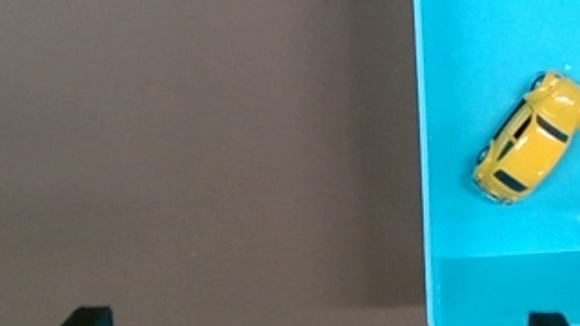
Prompt: Scanning sideways across the image, starting from which edge, right or left, would the yellow beetle car turn up sooner?
(1) right
(2) left
Response: 1

Prompt: Would swinging the camera right bring the yellow beetle car closer to the middle of the image?
(1) yes
(2) no
Response: 1

